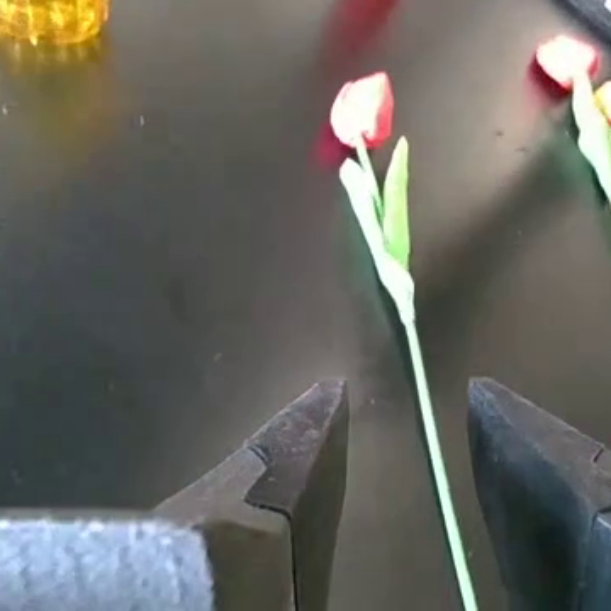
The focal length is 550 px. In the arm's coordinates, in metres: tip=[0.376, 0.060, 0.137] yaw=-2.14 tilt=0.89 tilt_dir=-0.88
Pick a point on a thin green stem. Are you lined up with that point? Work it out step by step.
Thin green stem: pixel (445, 498)
Going straight down, the gripper lands at: (270, 508)
Gap right in the image ≈ 0.084 m
Gap up in the image ≈ 0.008 m
Image right, in the arm's axes = (cos(yaw), sin(yaw)) = (cos(-2.14), sin(-2.14)) = (-0.539, -0.842)
Image up, in the arm's axes = (-sin(yaw), cos(yaw)) = (0.842, -0.539)
Move = gap right × image right + gap up × image up = 0.084 × (-0.539, -0.842) + 0.008 × (0.842, -0.539) = (-0.039, -0.075) m
Goal = tip + move = (0.376, 0.060) + (-0.039, -0.075) = (0.337, -0.015) m
Distance to move = √((-0.039)² + (-0.075)²) = 0.085 m
Lined up (within 0.02 m)? 0.085 ≥ 0.02, so no
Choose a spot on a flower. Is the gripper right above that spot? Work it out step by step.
Flower: pixel (362, 112)
Going straight down, the gripper lands at: (270, 508)
Gap right in the image ≈ 0.032 m
Gap up in the image ≈ 0.217 m
Image right, in the arm's axes = (cos(yaw), sin(yaw)) = (cos(-2.14), sin(-2.14)) = (-0.539, -0.842)
Image up, in the arm's axes = (-sin(yaw), cos(yaw)) = (0.842, -0.539)
Move = gap right × image right + gap up × image up = 0.032 × (-0.539, -0.842) + 0.217 × (0.842, -0.539) = (0.165, -0.144) m
Goal = tip + move = (0.376, 0.060) + (0.165, -0.144) = (0.541, -0.084) m
Distance to move = √(0.165² + (-0.144)²) = 0.219 m
Lined up (within 0.02 m)? 0.219 ≥ 0.02, so no
